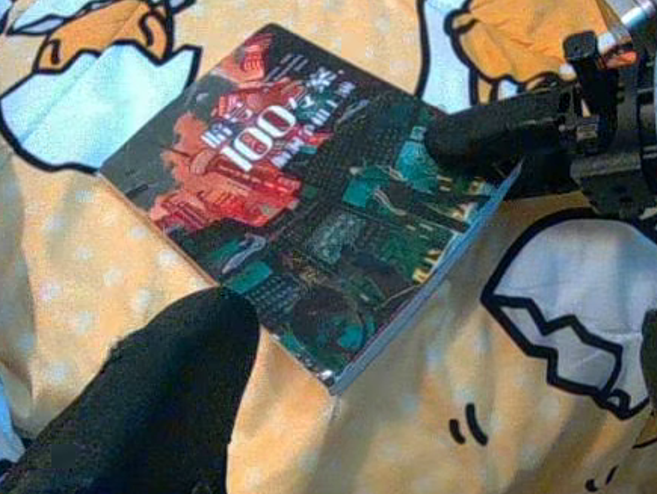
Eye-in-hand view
(1) How much more distant than the spot at pixel [411, 204] is the spot at pixel [465, 9], in mm? Roughly is fine. Use a full sentence.
Solution: Seen from the camera, the spot at pixel [465, 9] lies further off than the spot at pixel [411, 204] by about 104 mm.
(2) How much more distant than the spot at pixel [502, 111] is the spot at pixel [94, 189], in mm? Roughly is fine. Use a full sentence.
Solution: Seen from the camera, the spot at pixel [94, 189] lies further off than the spot at pixel [502, 111] by about 108 mm.
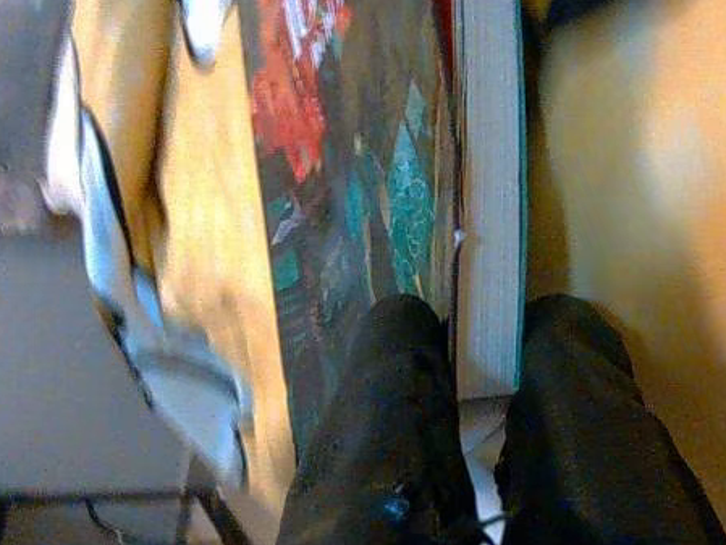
(3) How much more distant than the spot at pixel [707, 28] is the spot at pixel [165, 337], in mm? Roughly is fine. Use a full sentence.
Solution: Seen from the camera, the spot at pixel [165, 337] lies further off than the spot at pixel [707, 28] by about 325 mm.
(4) How much more distant than the spot at pixel [613, 102] is the spot at pixel [290, 363], in mm? Roughly is fine. Use a full sentence.
Solution: Seen from the camera, the spot at pixel [290, 363] lies further off than the spot at pixel [613, 102] by about 103 mm.
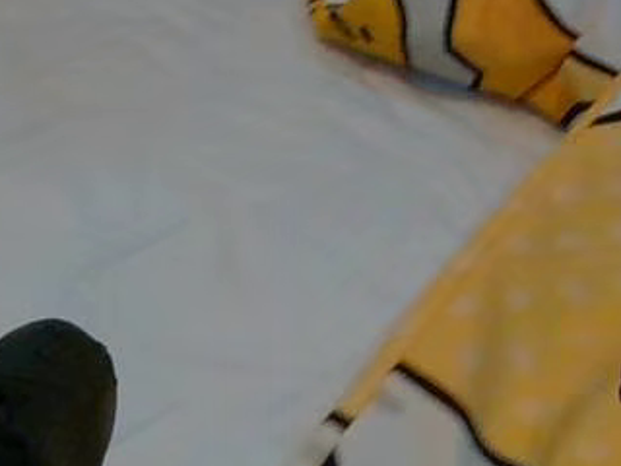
(5) How much more distant than the spot at pixel [307, 331] is the spot at pixel [280, 177], in mm? Roughly is fine. Use a full sentence.
Solution: Seen from the camera, the spot at pixel [280, 177] lies further off than the spot at pixel [307, 331] by about 92 mm.
